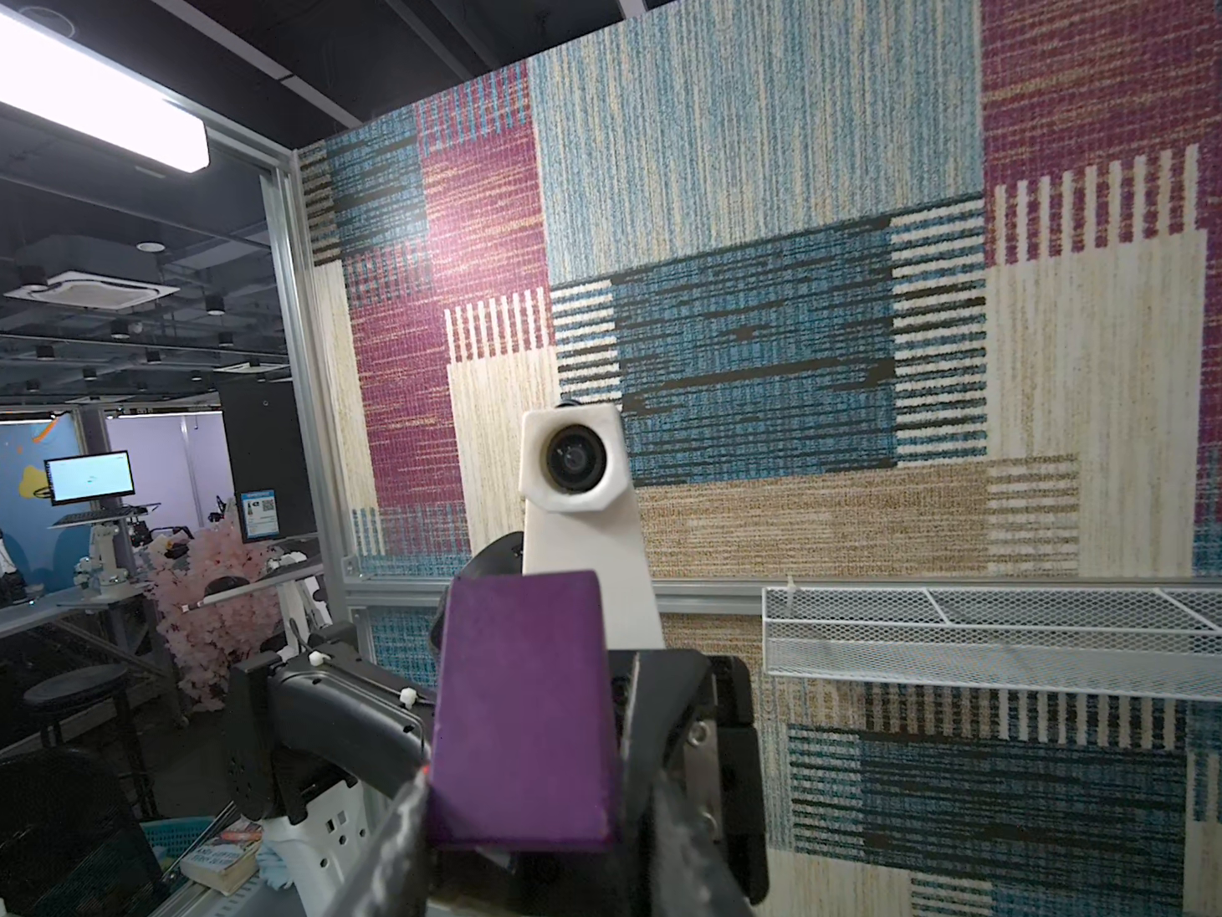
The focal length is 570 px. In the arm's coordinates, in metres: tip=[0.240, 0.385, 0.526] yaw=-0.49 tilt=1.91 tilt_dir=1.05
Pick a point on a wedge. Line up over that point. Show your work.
Wedge: at (524, 721)
Where the gripper would land: (532, 816)
Error right in the picture ~ 0.000 m
Error up in the picture ~ 0.004 m
Picture right, in the arm's axes = (cos(yaw), sin(yaw)) = (cos(-0.49), sin(-0.49)) = (0.882, -0.471)
Picture up, in the arm's axes = (-sin(yaw), cos(yaw)) = (0.471, 0.882)
Move = error right * picture right + error up * picture up = 0.000 * (0.882, -0.471) + 0.004 * (0.471, 0.882) = (0.002, 0.004) m
New position = tip + move = (0.240, 0.385) + (0.002, 0.004) = (0.242, 0.389) m
Distance to move = sqrt(0.002**2 + 0.004**2) = 0.004 m
Lined up before moving (within 0.02 m)? 0.004 < 0.02, so yes
